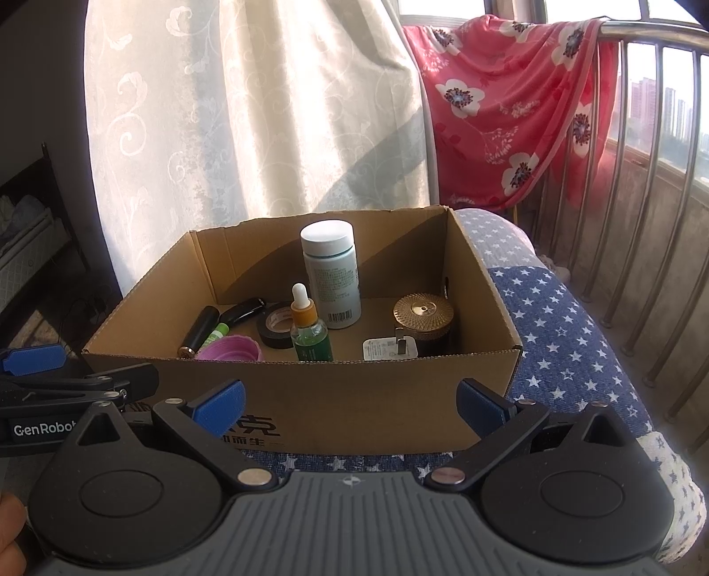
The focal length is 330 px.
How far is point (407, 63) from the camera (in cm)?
88.5
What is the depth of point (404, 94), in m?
0.942
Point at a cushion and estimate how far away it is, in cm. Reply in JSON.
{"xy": [558, 332], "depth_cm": 30.7}
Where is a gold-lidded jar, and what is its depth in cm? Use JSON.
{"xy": [423, 321], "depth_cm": 29.0}
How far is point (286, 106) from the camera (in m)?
0.805
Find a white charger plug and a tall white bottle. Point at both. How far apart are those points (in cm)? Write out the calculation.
White charger plug: at (390, 348), depth ≈ 26.0 cm
Tall white bottle: at (331, 274), depth ≈ 31.7 cm
Difference in the image plane ≈ 8.1 cm
Depth difference = 31.7 − 26.0 = 5.7 cm
Distance = √(difference in the image plane² + depth difference²) = √(8.1² + 5.7²) = 9.9 cm
